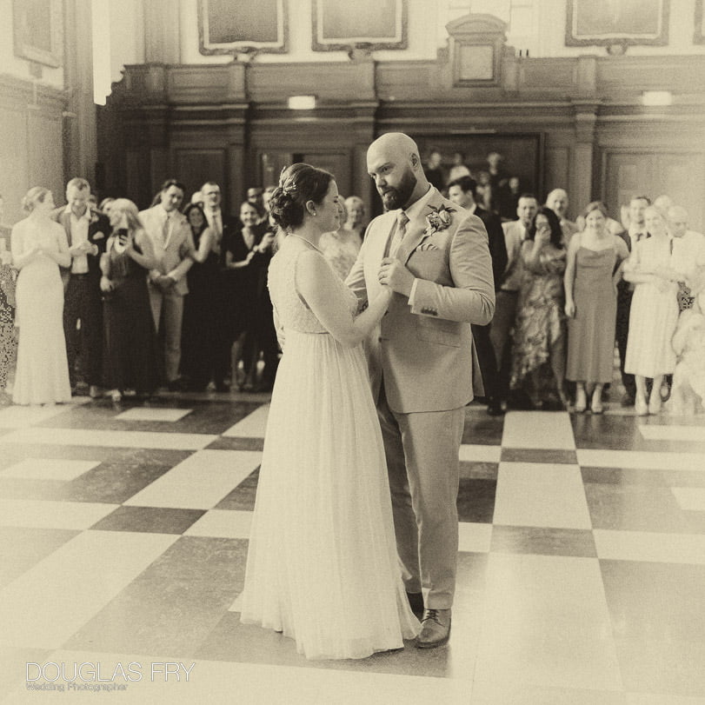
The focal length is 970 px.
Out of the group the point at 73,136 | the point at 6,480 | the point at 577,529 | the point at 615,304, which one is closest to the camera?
the point at 577,529

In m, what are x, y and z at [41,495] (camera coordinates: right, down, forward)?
(-1.52, 0.70, 4.73)

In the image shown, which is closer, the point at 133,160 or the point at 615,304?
the point at 615,304

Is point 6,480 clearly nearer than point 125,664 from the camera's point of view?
No

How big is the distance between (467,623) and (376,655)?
0.42m

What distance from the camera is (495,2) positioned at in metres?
11.5

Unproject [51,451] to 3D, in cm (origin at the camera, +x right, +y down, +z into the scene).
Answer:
(-176, 58, 566)

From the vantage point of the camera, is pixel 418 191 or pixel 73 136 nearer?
pixel 418 191

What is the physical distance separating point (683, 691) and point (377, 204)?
8.97 metres

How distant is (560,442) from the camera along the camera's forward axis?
5.96m

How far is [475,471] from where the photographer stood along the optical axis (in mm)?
5234

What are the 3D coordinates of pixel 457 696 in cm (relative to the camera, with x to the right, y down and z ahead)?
(29, 95, 266)

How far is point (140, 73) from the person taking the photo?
11625 mm

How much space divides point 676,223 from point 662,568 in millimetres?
3957

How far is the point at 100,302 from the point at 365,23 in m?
5.97

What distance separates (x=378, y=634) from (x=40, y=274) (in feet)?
16.3

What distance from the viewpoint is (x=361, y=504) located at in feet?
9.43

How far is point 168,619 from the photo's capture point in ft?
10.5

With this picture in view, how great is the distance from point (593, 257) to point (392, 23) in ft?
19.4

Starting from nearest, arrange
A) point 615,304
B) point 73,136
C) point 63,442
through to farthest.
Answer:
point 63,442, point 615,304, point 73,136

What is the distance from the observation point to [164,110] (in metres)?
11.6

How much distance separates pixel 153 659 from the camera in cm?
291

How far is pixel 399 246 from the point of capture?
2.91 metres
